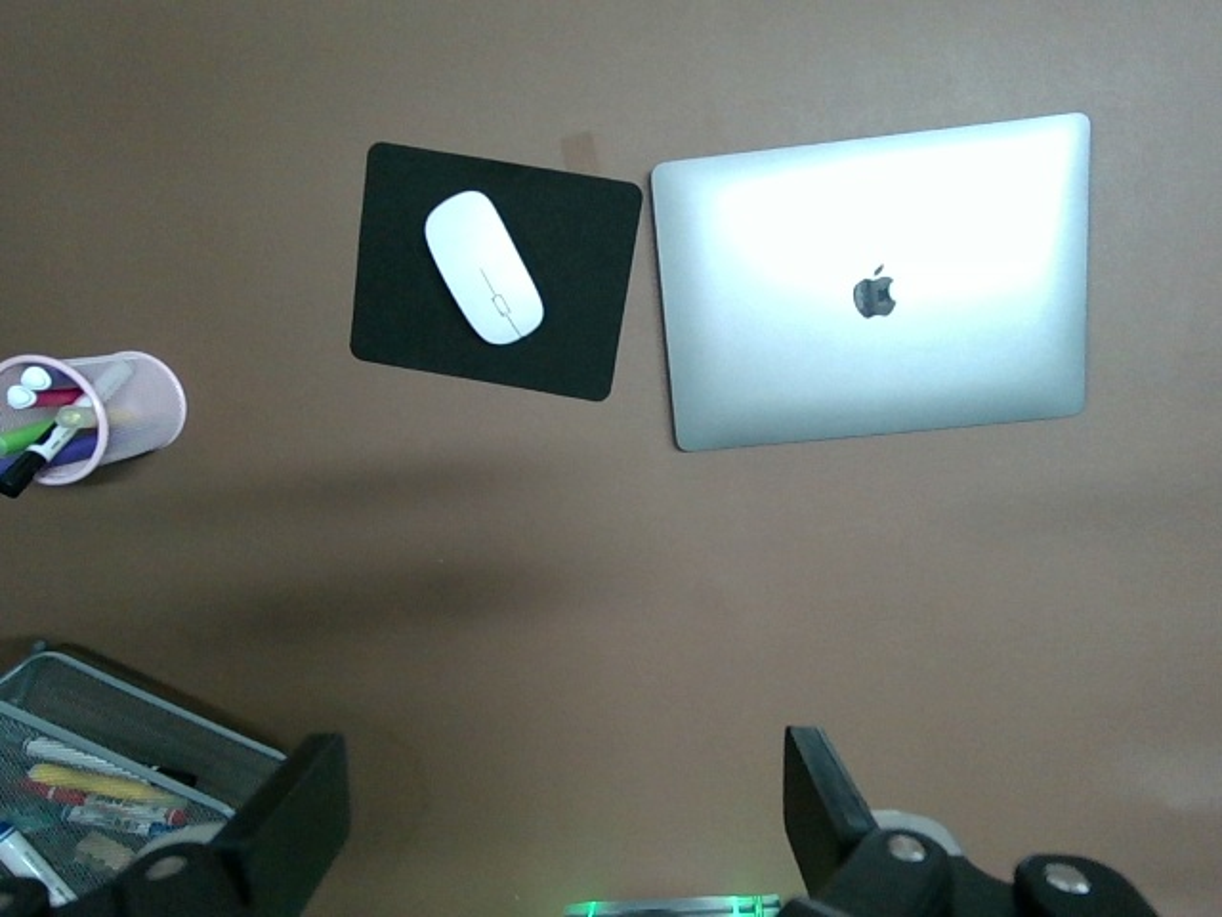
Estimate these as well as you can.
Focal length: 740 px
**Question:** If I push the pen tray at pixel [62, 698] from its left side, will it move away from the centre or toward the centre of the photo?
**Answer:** toward the centre

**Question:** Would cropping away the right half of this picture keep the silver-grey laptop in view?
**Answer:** no

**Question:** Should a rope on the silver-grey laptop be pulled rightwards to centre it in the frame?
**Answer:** no

